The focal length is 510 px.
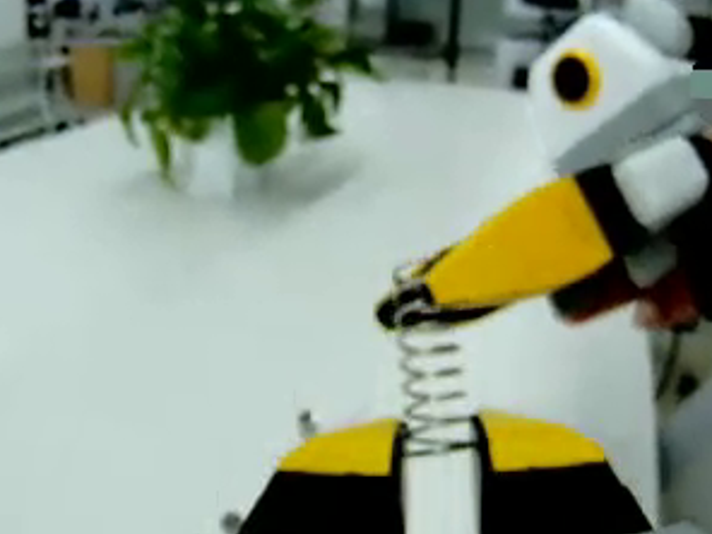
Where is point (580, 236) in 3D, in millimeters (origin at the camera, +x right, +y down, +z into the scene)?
(58, -7, 123)

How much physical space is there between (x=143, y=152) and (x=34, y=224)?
0.344m

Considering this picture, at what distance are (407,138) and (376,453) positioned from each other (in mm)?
988

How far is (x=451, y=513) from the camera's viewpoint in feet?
0.926

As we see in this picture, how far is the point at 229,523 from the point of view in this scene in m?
0.216

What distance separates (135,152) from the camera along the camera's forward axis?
909mm

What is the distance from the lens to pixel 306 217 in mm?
665

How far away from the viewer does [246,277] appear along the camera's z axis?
526 millimetres

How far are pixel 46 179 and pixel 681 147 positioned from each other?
35.81 inches

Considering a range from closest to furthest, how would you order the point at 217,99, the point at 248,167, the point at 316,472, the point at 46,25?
the point at 316,472
the point at 217,99
the point at 248,167
the point at 46,25

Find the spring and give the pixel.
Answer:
(431,366)

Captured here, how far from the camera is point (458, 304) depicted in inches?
4.80

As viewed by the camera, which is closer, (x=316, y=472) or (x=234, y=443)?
(x=316, y=472)

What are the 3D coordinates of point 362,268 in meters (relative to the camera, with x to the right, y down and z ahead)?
(0.006, 0.001, 0.548)

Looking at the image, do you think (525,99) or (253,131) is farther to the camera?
(525,99)

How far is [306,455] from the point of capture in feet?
0.308

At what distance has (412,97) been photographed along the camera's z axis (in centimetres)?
145.3

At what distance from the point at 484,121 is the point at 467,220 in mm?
640
